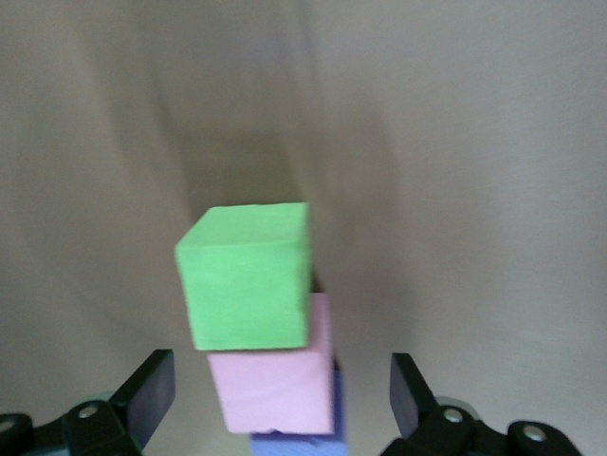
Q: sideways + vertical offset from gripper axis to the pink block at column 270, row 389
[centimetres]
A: 0.9 centimetres left and 2.8 centimetres down
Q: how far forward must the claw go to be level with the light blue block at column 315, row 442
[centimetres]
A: 4.6 centimetres
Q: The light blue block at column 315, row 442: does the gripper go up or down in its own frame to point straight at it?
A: down
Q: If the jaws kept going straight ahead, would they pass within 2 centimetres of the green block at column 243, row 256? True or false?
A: false
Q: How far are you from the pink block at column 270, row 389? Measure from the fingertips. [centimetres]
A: 4.6 centimetres
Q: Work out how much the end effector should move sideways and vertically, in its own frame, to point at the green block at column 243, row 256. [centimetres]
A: 1.9 centimetres left and 5.0 centimetres up
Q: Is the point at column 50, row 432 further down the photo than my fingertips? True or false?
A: true
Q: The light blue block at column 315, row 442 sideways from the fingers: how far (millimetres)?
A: 15 millimetres right
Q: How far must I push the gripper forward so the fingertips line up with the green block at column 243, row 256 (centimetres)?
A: 1.0 centimetres
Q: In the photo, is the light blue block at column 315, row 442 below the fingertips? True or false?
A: true
